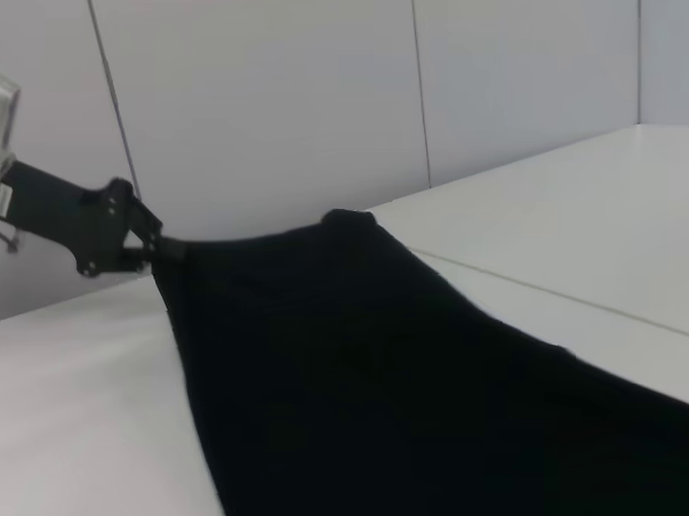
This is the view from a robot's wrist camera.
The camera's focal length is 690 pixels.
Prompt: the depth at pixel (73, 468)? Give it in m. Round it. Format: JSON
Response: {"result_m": 0.42}

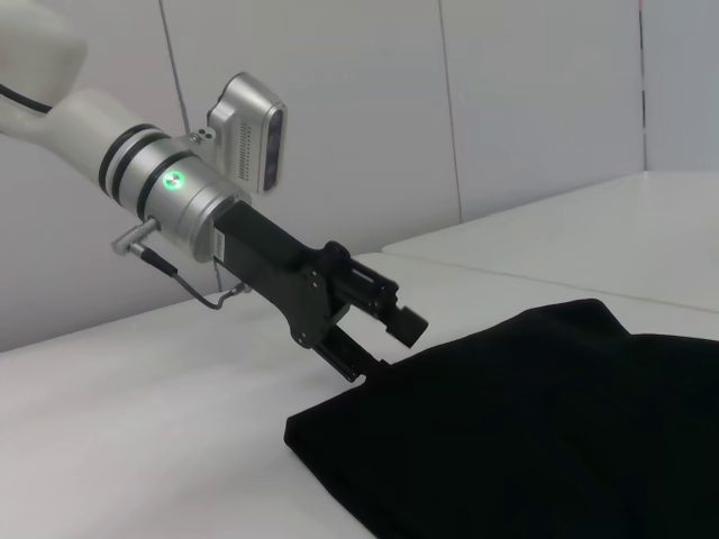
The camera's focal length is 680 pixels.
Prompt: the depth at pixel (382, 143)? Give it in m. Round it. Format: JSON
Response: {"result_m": 0.97}

